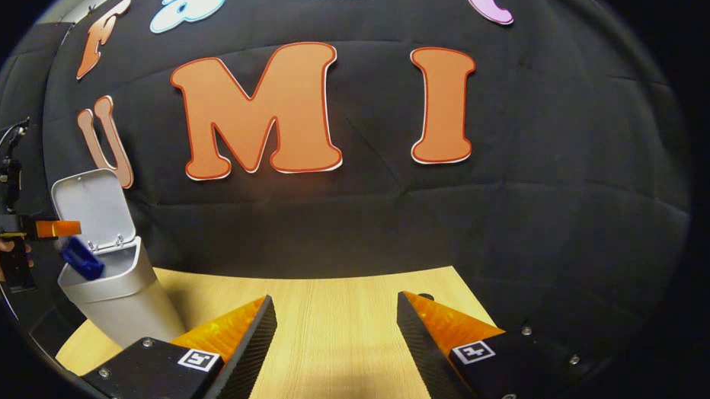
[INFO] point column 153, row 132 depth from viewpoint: 45 centimetres
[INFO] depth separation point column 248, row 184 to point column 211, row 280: 13 centimetres
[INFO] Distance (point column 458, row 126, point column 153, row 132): 78 centimetres
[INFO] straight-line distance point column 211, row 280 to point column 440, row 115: 88 centimetres
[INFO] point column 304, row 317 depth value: 57 centimetres
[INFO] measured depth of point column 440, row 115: 54 centimetres
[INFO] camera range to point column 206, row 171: 51 centimetres
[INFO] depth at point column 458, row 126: 56 centimetres
